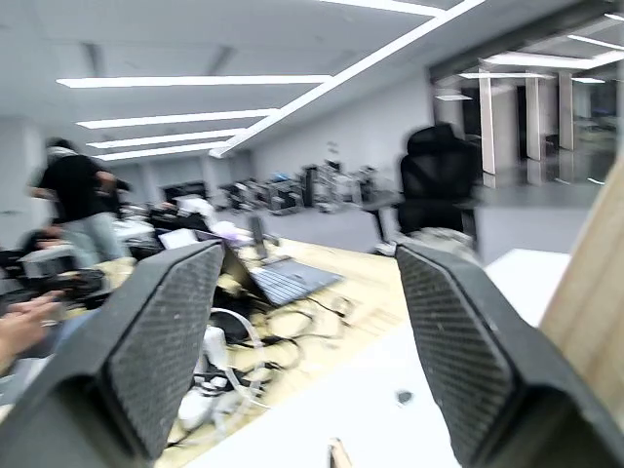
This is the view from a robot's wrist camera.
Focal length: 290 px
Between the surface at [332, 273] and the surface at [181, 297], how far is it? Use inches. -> 35.3in.
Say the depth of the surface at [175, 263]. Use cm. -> 7.2cm.
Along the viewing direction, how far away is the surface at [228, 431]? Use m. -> 0.442m.
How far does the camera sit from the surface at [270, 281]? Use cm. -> 99.2cm.
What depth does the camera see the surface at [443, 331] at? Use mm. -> 69mm.
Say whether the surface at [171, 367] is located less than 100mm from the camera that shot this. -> Yes.
